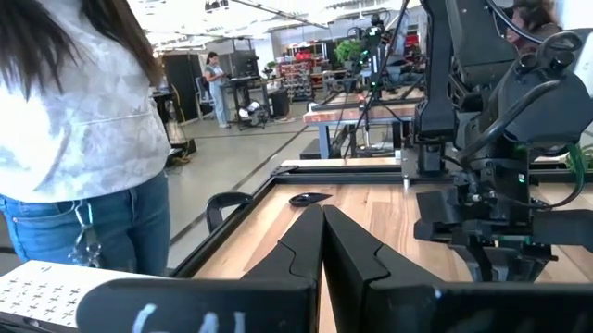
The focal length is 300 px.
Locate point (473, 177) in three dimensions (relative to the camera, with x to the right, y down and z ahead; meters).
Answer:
(0.175, 0.008, 0.299)

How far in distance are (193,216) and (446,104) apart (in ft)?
8.155

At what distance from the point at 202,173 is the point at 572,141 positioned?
3832 mm

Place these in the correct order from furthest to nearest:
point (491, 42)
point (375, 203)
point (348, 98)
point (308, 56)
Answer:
1. point (308, 56)
2. point (348, 98)
3. point (375, 203)
4. point (491, 42)

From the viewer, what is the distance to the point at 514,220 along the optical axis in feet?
0.909

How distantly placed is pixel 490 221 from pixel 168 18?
5.202 m

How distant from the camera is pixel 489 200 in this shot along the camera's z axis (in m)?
0.284

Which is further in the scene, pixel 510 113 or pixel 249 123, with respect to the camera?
pixel 249 123

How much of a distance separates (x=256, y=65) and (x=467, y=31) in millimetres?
4683

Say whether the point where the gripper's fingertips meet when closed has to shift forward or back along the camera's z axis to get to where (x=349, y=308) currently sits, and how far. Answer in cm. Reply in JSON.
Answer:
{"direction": "back", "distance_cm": 3.8}

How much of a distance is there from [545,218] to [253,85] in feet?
16.059

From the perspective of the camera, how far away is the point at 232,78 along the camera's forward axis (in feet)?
15.623

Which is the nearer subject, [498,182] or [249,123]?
[498,182]

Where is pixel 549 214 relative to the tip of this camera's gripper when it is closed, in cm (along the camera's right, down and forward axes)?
(19.4, 1.8, 13.1)

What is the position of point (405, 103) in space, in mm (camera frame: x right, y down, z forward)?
(591, -364, 1655)

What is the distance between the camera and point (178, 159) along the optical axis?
4324 millimetres

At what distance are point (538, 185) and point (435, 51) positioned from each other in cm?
32.8

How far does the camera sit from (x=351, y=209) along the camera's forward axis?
58.9 cm

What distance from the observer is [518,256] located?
27.6 cm

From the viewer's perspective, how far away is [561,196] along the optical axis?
0.523 m

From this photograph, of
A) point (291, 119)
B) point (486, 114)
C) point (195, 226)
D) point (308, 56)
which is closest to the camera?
point (486, 114)

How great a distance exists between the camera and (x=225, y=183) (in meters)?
3.354

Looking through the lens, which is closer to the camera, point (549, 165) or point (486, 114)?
point (486, 114)

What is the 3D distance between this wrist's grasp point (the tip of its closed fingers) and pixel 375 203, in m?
0.515

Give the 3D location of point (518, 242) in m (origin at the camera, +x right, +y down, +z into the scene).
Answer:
(0.202, 0.068, 0.272)

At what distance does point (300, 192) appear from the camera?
0.694m

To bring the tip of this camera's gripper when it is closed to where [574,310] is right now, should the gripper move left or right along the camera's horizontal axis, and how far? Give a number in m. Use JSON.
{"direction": "right", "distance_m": 0.024}
